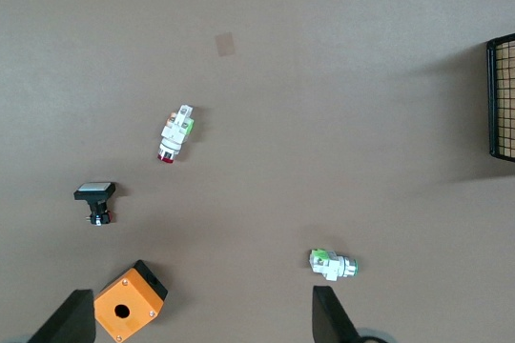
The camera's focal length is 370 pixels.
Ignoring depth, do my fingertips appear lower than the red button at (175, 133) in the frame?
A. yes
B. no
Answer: A.
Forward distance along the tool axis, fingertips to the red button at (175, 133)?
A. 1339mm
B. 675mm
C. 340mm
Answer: C.
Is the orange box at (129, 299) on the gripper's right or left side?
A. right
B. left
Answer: B.
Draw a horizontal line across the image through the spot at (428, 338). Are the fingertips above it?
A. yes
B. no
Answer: A.
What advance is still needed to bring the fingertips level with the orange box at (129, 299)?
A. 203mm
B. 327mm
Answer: B.
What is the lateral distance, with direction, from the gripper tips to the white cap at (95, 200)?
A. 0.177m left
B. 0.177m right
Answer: A.
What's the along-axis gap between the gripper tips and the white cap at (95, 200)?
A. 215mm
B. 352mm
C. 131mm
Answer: B.
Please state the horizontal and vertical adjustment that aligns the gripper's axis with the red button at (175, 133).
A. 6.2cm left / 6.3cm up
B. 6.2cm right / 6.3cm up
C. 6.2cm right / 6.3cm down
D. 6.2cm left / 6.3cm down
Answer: A.
